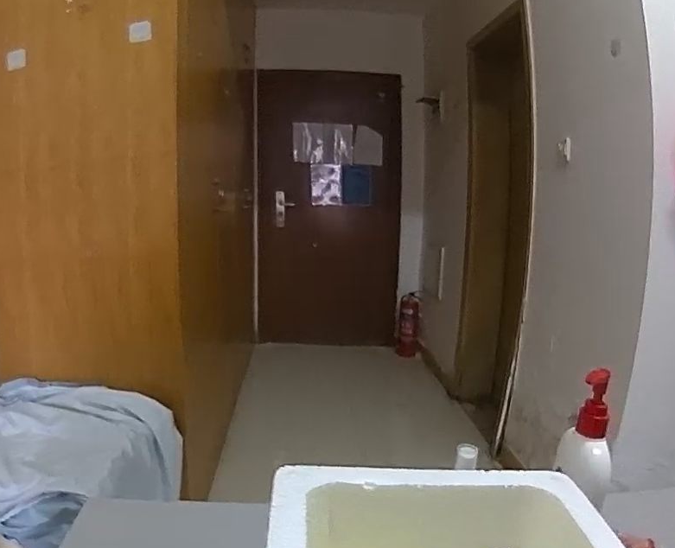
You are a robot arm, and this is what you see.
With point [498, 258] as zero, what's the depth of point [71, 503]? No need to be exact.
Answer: -6 ft.
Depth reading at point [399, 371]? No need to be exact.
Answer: 11 ft.
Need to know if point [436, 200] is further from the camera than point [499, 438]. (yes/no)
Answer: Yes.
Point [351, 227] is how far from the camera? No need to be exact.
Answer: 13 ft.
